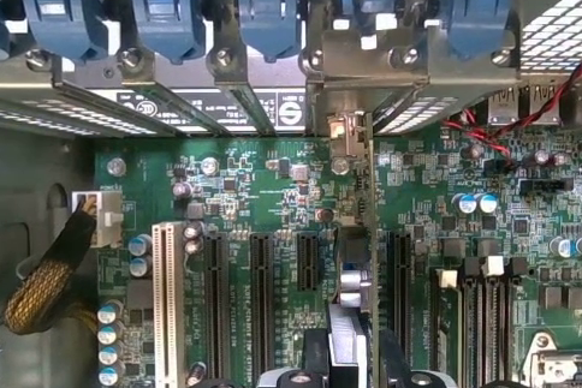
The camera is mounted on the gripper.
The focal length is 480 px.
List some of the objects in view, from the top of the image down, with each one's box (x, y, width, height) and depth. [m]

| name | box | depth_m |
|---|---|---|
| cylindrical capacitor | [452, 193, 25, 22] | 0.209 |
| cylindrical capacitor | [475, 193, 23, 22] | 0.208 |
| black expansion slot | [250, 233, 25, 149] | 0.205 |
| black expansion slot | [204, 233, 27, 145] | 0.210 |
| cylindrical capacitor | [127, 234, 26, 23] | 0.207 |
| cylindrical capacitor | [550, 237, 21, 21] | 0.210 |
| cylindrical capacitor | [129, 256, 23, 21] | 0.207 |
| cylindrical capacitor | [97, 299, 26, 25] | 0.205 |
| cylindrical capacitor | [97, 321, 27, 25] | 0.205 |
| cylindrical capacitor | [99, 341, 22, 24] | 0.205 |
| cylindrical capacitor | [99, 362, 26, 25] | 0.205 |

